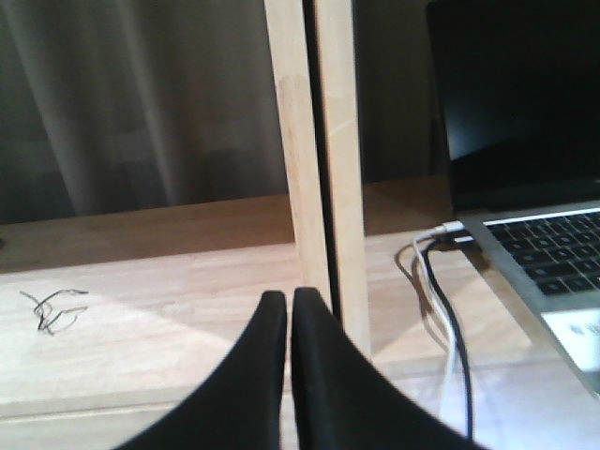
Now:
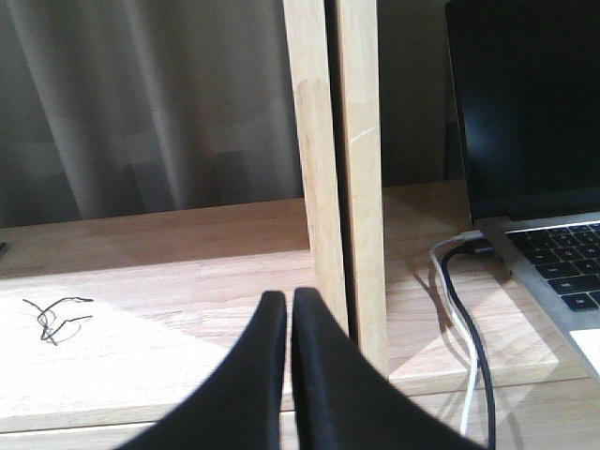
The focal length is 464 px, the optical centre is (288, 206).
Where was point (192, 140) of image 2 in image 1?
[184, 138]
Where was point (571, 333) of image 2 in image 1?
[544, 317]
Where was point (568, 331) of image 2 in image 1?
[541, 315]
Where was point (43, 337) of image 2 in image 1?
[40, 328]
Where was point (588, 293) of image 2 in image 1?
[561, 280]
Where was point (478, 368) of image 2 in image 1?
[456, 351]
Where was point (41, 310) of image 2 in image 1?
[38, 302]
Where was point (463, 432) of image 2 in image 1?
[442, 411]
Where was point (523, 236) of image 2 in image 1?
[501, 227]
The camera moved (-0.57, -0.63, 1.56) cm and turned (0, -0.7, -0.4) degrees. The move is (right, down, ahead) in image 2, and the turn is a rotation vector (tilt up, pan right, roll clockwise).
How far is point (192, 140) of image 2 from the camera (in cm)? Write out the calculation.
Match in image 1: (184, 138)
Lens distortion: small
With the camera's turn undone = (184, 138) rotated by (0, 0.7, 0.4) degrees = (190, 137)
Parallax in y = 137 − 140 = -3 px, too small to triangulate
Estimated depth ≈ 63.3 cm
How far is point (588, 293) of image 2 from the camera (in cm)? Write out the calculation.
Match in image 1: (561, 280)
Lens distortion: small
With the camera's turn undone = (561, 280) rotated by (0, 0.7, 0.4) degrees = (568, 282)
Parallax in x = 568 − 588 = -20 px
Pixels from centre = 568 − 288 = 280 px
Depth = (focal length × move right − pixels from centre × move ahead) / parallax = (464 × (-0.57) − 280 × 1.56) / (-20) = (-264.48 − 436.8) / (-20) = -701.28 / (-20) = 35.1 cm
